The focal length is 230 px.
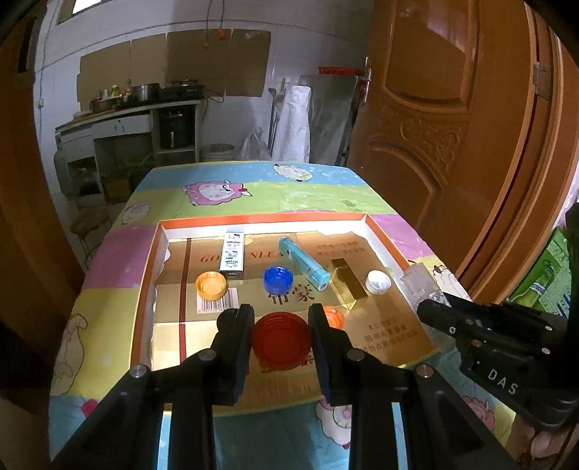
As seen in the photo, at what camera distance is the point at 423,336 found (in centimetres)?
21.1

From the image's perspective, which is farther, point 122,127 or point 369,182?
point 122,127

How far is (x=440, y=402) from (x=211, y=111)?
2.129 m

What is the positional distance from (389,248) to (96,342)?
36.3 centimetres

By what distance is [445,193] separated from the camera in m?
0.569

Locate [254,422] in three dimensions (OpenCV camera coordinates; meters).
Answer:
(-0.026, 0.141, 0.132)

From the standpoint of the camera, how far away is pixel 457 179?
1.694 ft

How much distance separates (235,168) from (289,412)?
492 mm

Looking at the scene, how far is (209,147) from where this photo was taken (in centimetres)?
181.0

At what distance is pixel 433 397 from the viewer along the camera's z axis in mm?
48

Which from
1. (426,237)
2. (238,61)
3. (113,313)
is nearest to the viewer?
(113,313)

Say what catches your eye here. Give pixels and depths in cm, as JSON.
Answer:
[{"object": "red cap", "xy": [281, 341], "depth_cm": 10.4}]

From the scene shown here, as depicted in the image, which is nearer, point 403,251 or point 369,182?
point 403,251

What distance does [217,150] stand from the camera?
1.758 meters

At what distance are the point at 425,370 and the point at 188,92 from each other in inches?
65.98

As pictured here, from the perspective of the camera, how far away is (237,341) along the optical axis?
0.084 m

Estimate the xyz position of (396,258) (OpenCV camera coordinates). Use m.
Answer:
(0.141, 0.029, 0.282)

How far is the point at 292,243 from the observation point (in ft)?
0.893
